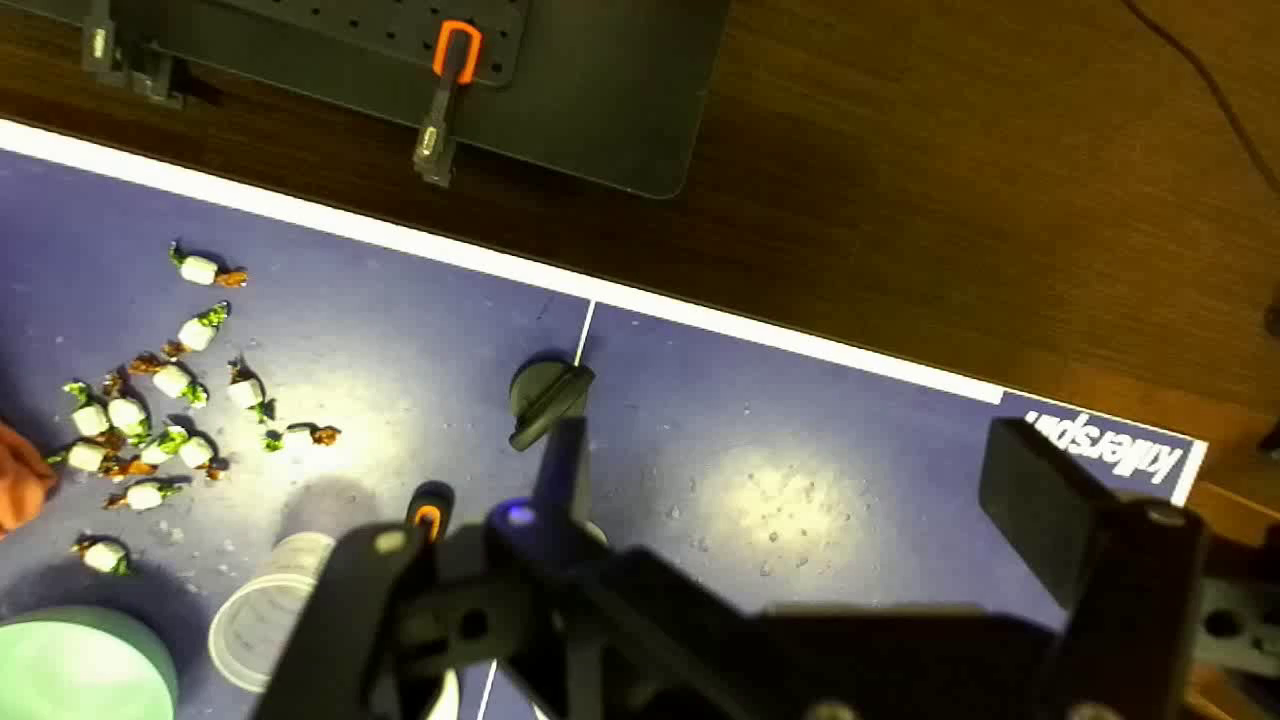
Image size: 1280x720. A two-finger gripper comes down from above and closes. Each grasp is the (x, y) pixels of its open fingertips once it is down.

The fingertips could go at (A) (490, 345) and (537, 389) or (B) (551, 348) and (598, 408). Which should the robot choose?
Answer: B

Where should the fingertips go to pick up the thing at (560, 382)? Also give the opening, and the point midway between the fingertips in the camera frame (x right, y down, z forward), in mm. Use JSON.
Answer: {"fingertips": [[547, 358], [594, 403]], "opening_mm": 60, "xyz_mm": [-65, 16, 651]}

